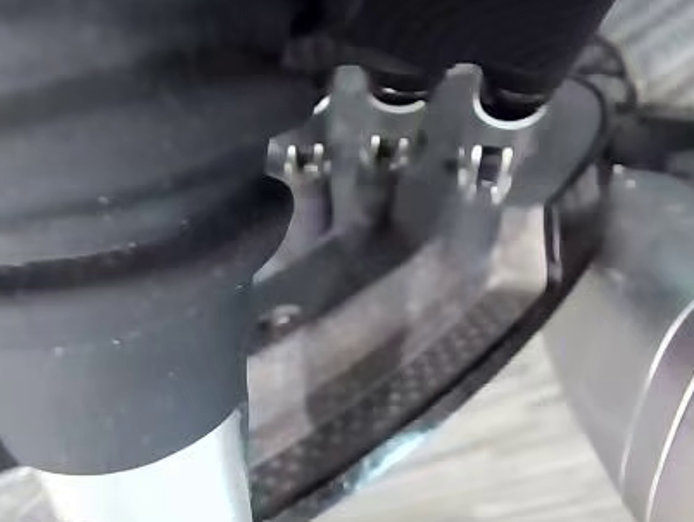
### Depth estimate for the surface at [157, 220], please. [centimetres]
About 5.2 cm.

### Is the gap between the camera and the surface at [61, 311] smaller than 2 cm?
No.

### What's the depth to the surface at [423, 130]? [centimetres]
About 13.7 cm.

